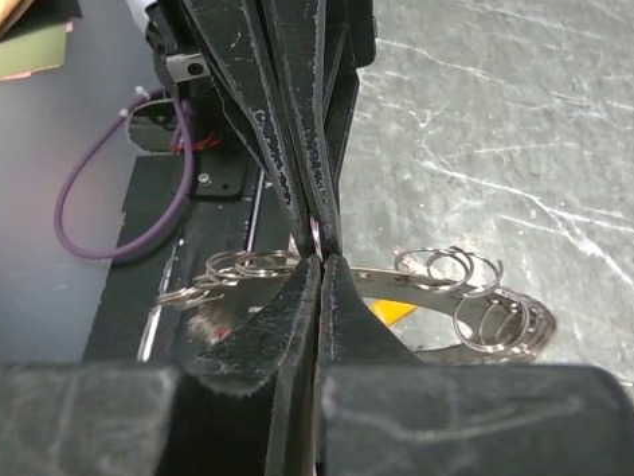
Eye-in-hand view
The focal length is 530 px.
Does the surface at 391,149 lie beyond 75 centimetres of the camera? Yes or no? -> No
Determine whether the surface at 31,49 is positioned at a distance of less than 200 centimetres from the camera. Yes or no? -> Yes
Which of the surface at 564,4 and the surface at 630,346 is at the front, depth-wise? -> The surface at 630,346
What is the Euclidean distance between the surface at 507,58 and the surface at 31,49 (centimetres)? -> 55.4 centimetres
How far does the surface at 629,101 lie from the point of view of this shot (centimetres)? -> 50.6 centimetres
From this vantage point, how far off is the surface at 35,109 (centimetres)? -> 58.6 centimetres
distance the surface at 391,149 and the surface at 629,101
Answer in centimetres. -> 24.7 centimetres
